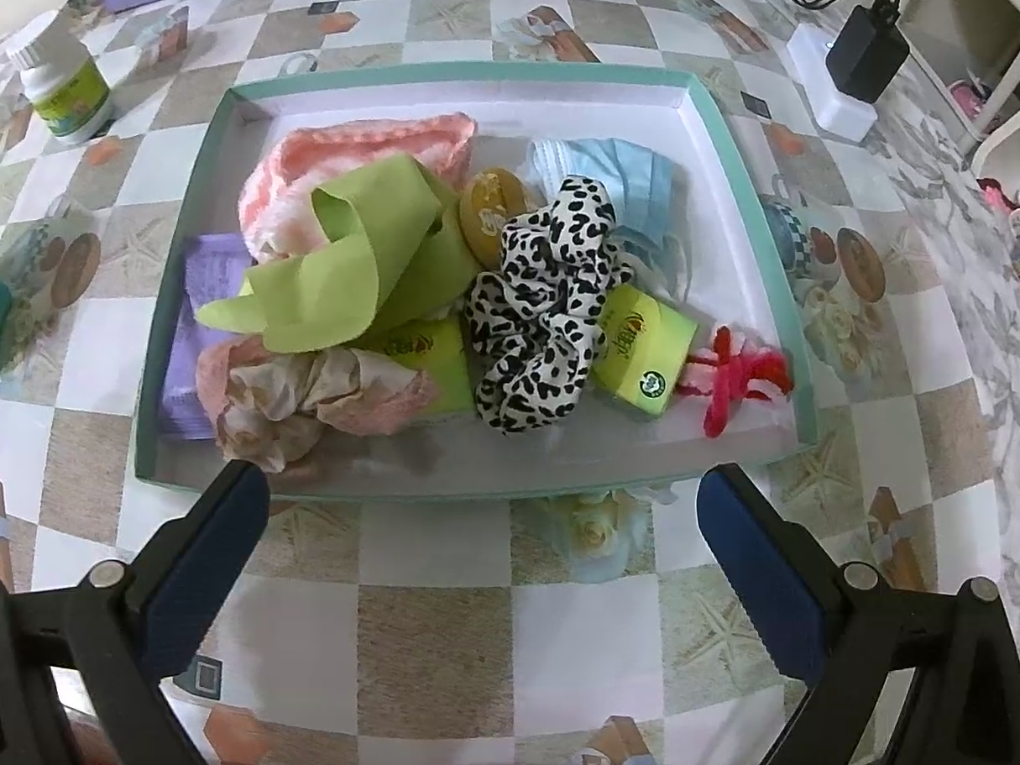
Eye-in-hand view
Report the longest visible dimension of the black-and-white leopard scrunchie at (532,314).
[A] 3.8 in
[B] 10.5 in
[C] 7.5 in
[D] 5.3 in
A

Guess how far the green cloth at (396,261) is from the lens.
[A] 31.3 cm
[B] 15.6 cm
B

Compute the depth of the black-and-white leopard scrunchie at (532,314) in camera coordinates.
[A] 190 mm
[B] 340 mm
A

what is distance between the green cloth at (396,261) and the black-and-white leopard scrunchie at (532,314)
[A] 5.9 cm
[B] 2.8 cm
A

